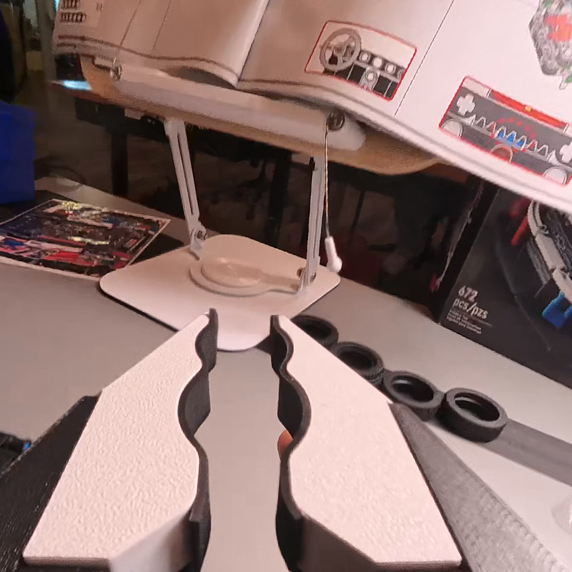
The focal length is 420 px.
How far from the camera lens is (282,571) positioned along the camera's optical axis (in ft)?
0.574

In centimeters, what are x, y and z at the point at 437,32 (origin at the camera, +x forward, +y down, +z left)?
(27.5, -13.7, -8.2)

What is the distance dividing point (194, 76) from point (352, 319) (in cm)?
24.3

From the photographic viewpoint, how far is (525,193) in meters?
0.273

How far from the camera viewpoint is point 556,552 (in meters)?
0.217

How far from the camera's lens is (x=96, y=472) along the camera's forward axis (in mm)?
69

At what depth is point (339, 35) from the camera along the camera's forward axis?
28.3 centimetres

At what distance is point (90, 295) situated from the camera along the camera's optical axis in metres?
0.364

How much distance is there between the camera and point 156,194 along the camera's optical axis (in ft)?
7.102

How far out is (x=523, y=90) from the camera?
0.276 m

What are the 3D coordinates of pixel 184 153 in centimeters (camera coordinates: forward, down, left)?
(41.8, -11.9, 9.9)

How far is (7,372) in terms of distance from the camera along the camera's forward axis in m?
0.256

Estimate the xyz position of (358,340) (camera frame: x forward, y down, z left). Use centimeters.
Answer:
(38.1, 5.3, -6.2)
